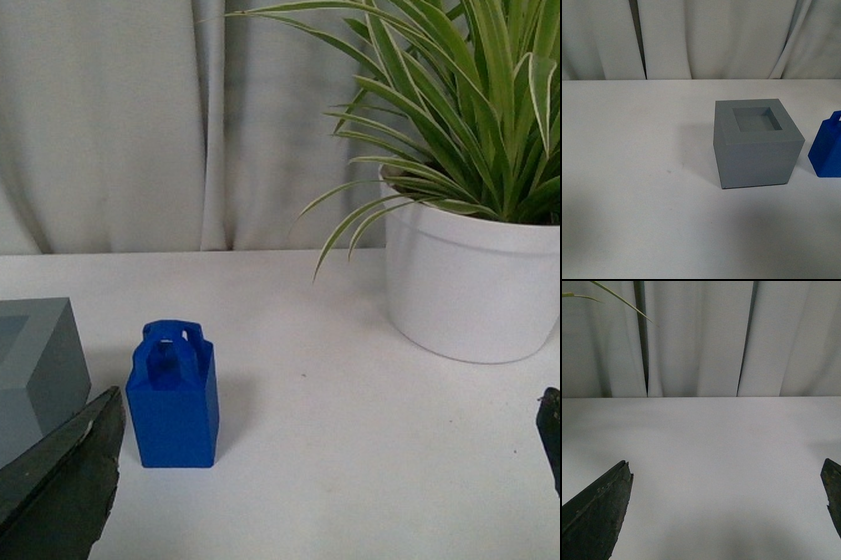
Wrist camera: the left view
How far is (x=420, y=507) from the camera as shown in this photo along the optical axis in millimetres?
293

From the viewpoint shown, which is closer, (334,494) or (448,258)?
(334,494)

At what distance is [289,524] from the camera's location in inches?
11.16

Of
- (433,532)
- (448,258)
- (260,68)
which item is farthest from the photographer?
(260,68)

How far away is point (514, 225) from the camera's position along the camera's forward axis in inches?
12.71

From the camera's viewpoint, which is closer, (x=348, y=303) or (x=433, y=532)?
(x=433, y=532)

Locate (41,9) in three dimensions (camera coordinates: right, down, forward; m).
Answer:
(-0.215, -0.244, 0.446)

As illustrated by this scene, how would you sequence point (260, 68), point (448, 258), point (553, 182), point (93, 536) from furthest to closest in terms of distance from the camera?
point (260, 68)
point (448, 258)
point (553, 182)
point (93, 536)

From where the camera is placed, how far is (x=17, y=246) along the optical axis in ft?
1.909

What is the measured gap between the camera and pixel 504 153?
35.7 centimetres

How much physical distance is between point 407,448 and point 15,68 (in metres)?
0.485

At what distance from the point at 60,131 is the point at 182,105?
13.4cm

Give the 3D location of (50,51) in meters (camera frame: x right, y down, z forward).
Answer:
(-0.216, -0.215, 0.465)

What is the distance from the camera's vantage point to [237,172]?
1.776ft

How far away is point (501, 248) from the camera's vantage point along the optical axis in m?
0.337

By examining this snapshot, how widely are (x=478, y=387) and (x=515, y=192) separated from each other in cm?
15.3

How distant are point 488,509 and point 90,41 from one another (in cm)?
49.5

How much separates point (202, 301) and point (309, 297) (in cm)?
10.8

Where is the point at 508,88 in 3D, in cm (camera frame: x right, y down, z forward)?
(14.5, -12.2, 31.5)

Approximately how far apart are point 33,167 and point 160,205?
0.459 feet

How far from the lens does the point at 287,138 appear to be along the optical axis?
0.522 metres

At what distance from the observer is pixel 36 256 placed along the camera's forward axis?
0.595 metres

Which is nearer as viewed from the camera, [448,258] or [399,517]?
[399,517]
